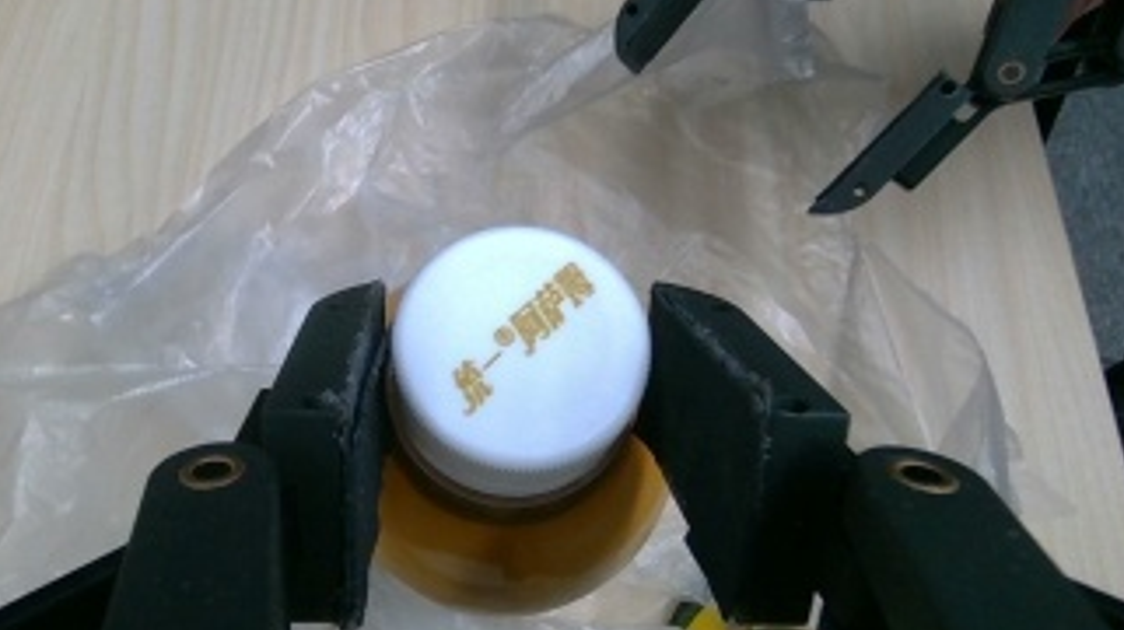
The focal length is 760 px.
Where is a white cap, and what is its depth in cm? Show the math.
Location: (519, 323)
Opposite edges: (521, 229), (521, 498)
Span in pixels = 498 - 229 = 269 px
Actual span ≈ 3.2 cm
Depth = focal length × actual span / span in pixels = 760 × 3.2 / 269 = 9.0 cm
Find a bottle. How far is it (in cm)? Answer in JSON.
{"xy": [519, 491], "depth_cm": 9.0}
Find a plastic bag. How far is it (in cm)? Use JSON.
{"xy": [491, 131], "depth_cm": 28.2}
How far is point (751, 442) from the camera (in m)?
0.07
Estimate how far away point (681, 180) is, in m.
0.28
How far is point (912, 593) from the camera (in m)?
0.06
